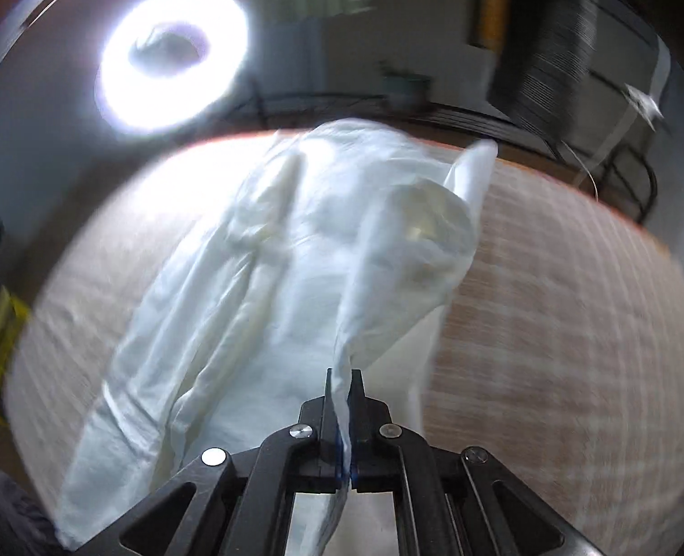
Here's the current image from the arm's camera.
Q1. How far from the camera would you say the spot at (360, 410) is in millimetres? Reply in plain English.
A1. The spot at (360, 410) sits 85 mm from the camera.

Q2. Tell which is farther away: the spot at (348, 138) or the spot at (415, 98). Reply in plain English.
A2. Of the two, the spot at (348, 138) and the spot at (415, 98), the farther is the spot at (415, 98).

Q3. The spot at (260, 260) is how far from the spot at (330, 403) in millimetres? Reply in plain English.
A3. The real-world distance between the spot at (330, 403) and the spot at (260, 260) is approximately 146 mm.

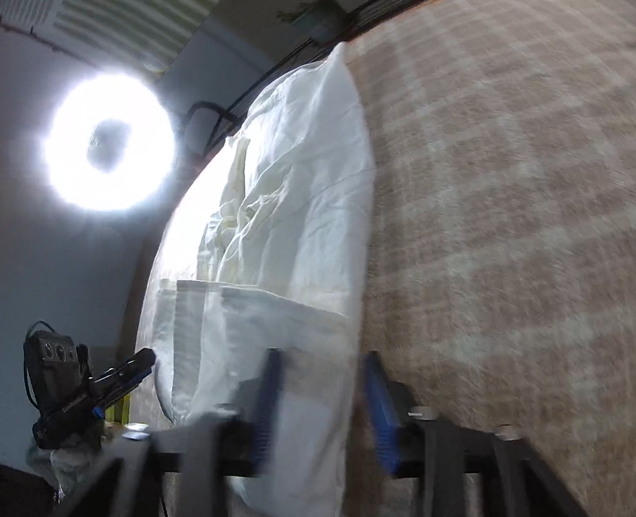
Q4. How far from the camera would you say the spot at (476, 355) is in millimetres? Reply in plain English.
A4. The spot at (476, 355) sits 113 mm from the camera.

Q5. Tell which is farther away: the spot at (317, 207) or the spot at (499, 269). Reply in plain English.
A5. Of the two, the spot at (317, 207) and the spot at (499, 269), the farther is the spot at (317, 207).

Q6. The spot at (379, 343) is how far from the spot at (317, 207) in millimetres? Reply in plain English.
A6. The real-world distance between the spot at (317, 207) and the spot at (379, 343) is approximately 102 mm.

